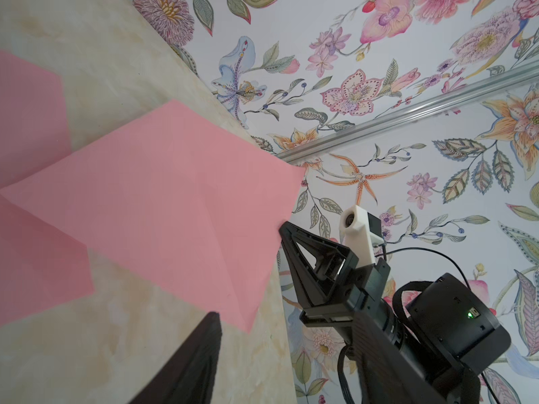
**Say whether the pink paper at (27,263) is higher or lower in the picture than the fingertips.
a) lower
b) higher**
b

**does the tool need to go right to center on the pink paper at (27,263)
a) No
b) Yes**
a

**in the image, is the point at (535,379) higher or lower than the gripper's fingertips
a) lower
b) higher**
a

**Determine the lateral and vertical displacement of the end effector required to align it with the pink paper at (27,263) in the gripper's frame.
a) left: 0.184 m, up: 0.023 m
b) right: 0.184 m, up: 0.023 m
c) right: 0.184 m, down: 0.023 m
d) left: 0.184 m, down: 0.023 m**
d

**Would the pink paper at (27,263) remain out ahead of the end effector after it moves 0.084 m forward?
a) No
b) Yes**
a

